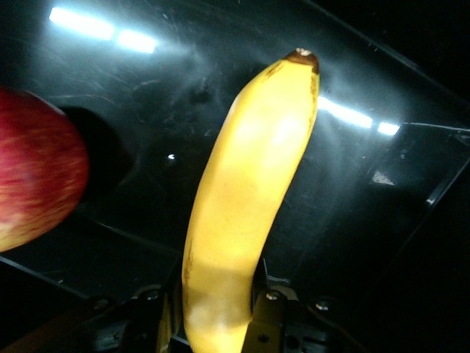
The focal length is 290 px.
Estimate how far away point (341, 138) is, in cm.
15.9
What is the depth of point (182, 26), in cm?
14.7
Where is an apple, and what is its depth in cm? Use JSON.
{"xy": [42, 150], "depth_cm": 11.1}
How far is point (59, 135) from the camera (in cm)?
11.9
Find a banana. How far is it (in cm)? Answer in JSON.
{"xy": [260, 146], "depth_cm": 10.9}
